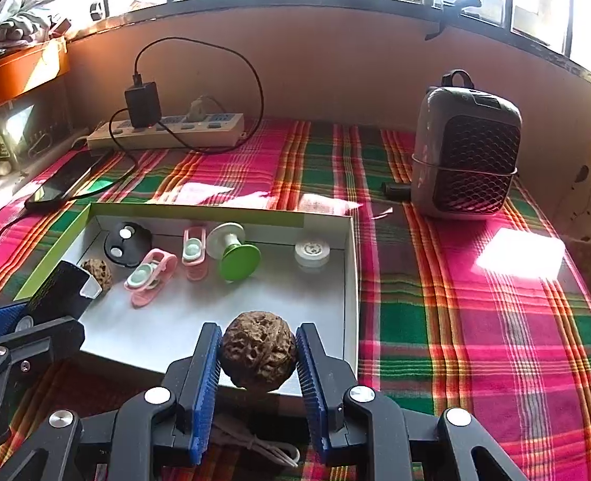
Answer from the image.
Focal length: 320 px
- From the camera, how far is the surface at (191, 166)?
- 38.3 cm.
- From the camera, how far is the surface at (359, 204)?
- 33.2 cm.
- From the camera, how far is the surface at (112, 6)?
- 42.2 cm.
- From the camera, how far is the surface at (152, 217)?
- 26.8 cm.
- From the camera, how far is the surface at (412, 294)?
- 24.1 cm.
